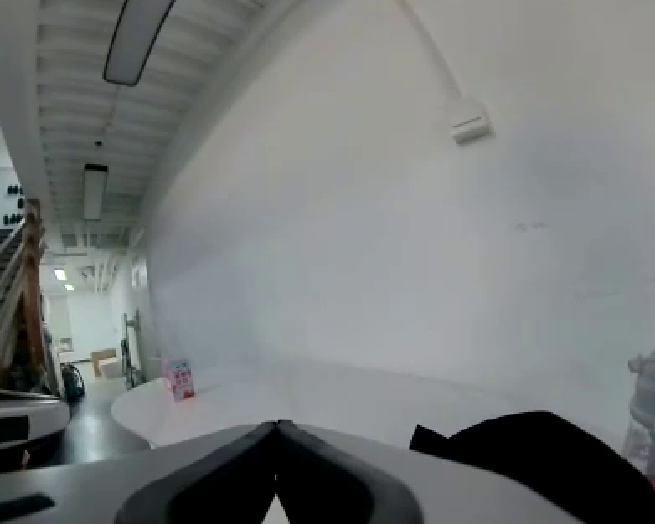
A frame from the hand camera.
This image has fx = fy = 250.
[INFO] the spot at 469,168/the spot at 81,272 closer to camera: the spot at 469,168
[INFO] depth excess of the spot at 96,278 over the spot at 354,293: 98.8 inches
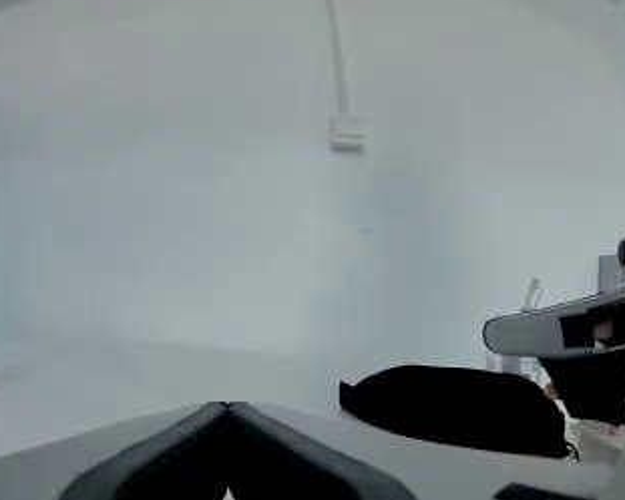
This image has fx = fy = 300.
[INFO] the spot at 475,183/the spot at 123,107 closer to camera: the spot at 123,107
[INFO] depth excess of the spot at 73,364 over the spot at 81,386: 2.9 inches
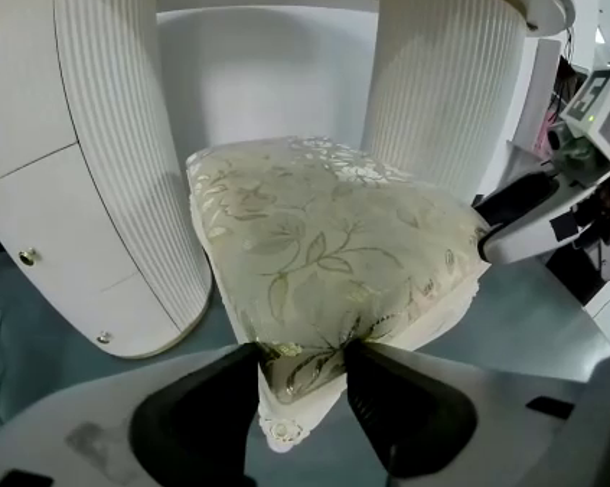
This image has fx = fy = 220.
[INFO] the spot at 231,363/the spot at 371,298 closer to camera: the spot at 231,363
